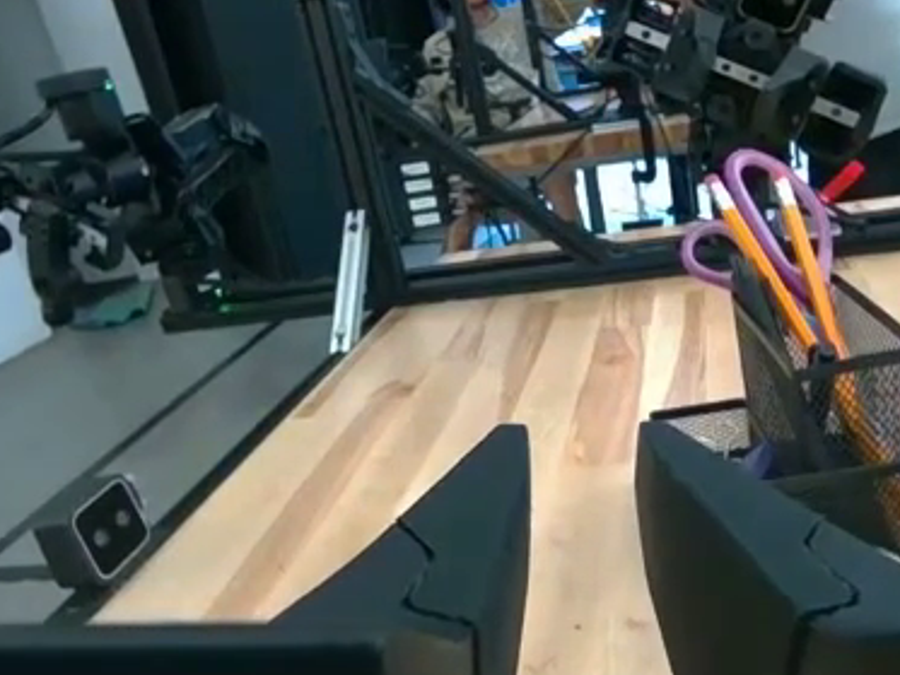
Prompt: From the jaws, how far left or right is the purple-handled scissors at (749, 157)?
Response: right: 4.3 in

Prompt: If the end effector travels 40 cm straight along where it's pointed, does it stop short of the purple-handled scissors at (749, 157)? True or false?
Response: false

